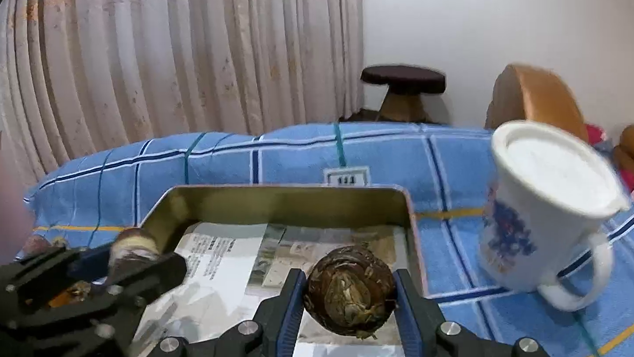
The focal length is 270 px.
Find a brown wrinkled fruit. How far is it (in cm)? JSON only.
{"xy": [351, 291], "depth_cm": 9.9}
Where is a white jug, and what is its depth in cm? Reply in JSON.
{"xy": [554, 192], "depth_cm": 10.9}
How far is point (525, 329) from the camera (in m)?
0.142
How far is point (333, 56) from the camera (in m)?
1.821
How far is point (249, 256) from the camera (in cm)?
20.0
